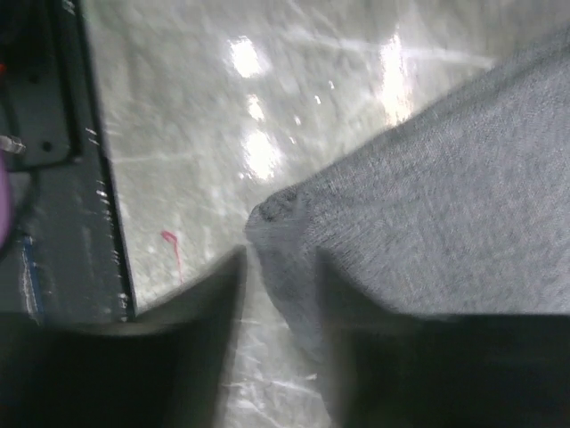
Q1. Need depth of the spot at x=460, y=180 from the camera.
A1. It's roughly 17.8 centimeters from the lens.

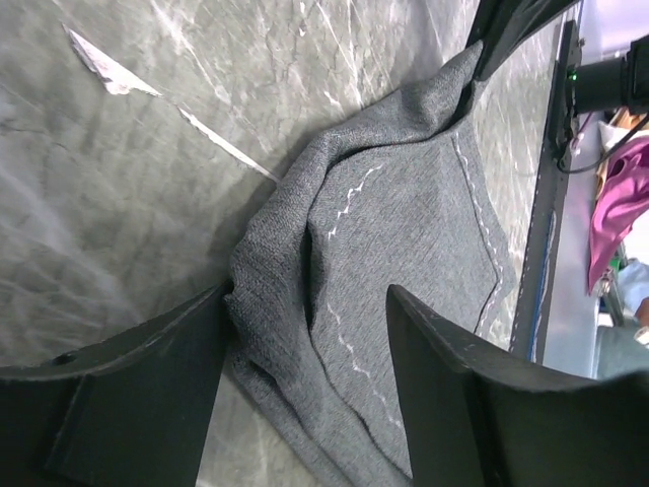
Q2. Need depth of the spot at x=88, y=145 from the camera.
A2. It's roughly 11.6 centimeters from the lens.

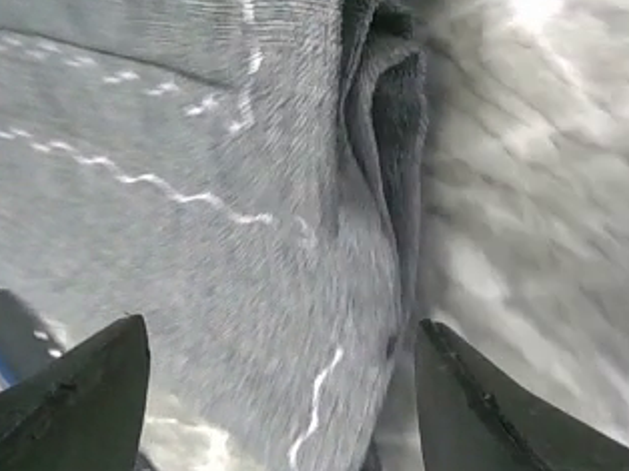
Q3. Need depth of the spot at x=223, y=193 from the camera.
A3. It's roughly 20.9 centimeters from the lens.

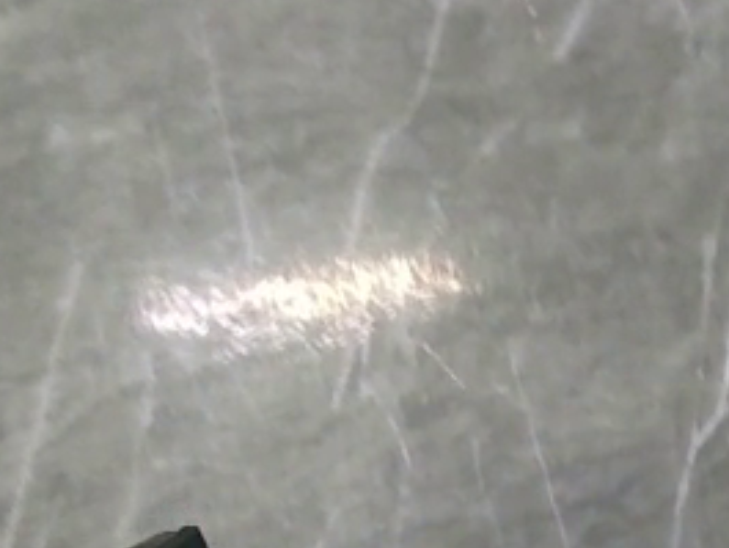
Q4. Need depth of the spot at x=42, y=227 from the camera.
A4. It's roughly 40.8 centimeters from the lens.

